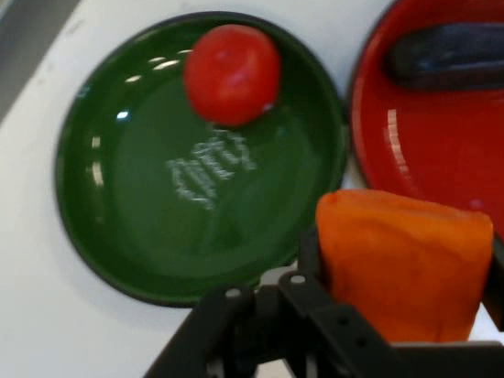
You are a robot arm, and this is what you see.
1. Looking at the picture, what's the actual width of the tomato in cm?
6.9
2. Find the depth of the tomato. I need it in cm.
38.4
